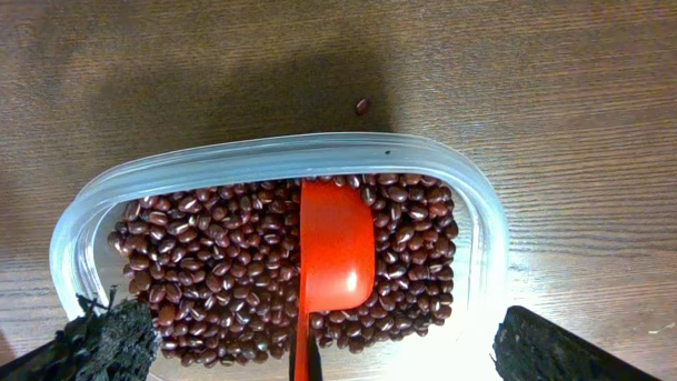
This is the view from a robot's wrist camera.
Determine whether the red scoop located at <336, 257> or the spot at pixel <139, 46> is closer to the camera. The red scoop located at <336, 257>
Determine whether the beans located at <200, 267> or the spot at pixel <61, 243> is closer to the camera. The spot at pixel <61, 243>
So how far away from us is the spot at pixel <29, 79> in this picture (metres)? About 0.167 metres
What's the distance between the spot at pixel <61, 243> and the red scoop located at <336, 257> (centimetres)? About 9.3 centimetres
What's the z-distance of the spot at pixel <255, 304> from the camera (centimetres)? About 16.0 centimetres
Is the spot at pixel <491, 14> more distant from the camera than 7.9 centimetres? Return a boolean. True
